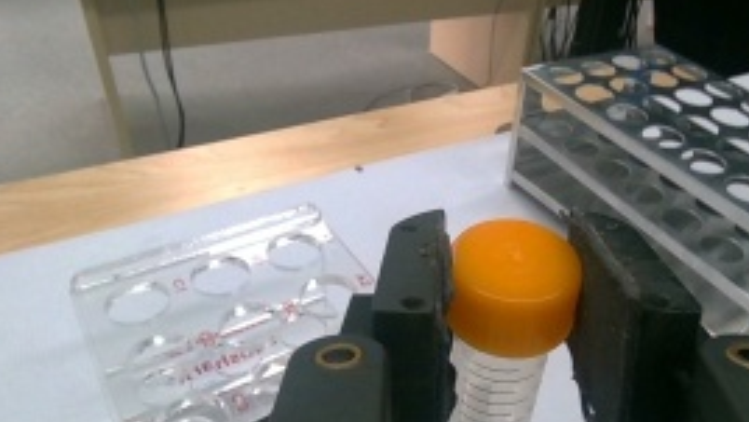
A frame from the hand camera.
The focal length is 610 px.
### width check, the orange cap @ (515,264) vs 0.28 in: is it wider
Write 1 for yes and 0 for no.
1

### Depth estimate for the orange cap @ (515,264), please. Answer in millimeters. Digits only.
91

